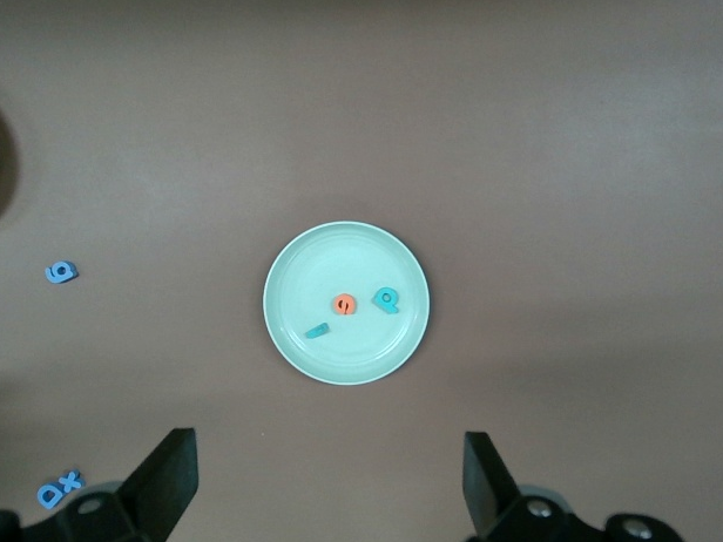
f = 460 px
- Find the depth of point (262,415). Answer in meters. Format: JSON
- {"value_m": 0.587}
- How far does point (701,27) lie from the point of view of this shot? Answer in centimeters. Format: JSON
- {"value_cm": 52.7}
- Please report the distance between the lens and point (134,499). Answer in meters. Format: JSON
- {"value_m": 0.112}
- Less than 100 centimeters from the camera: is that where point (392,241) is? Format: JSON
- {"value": true}
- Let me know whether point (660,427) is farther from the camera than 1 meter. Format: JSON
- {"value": false}
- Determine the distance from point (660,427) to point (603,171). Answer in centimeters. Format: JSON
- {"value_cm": 33.5}
